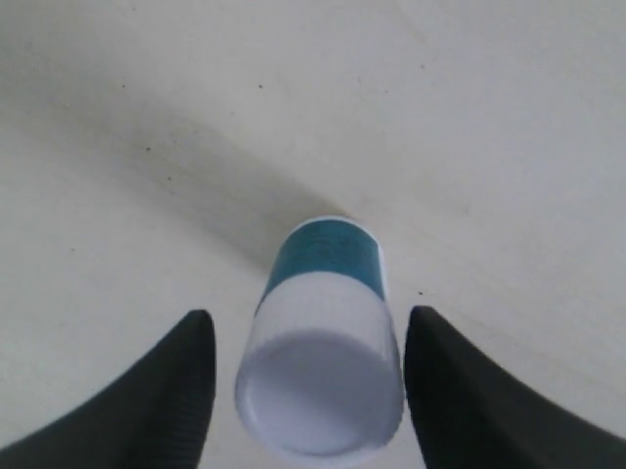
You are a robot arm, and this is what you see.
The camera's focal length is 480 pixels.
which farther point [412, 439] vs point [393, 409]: Point [412, 439]
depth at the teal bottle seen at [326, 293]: 110 mm
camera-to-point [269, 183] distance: 165 mm
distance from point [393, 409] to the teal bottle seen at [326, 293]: 28 mm
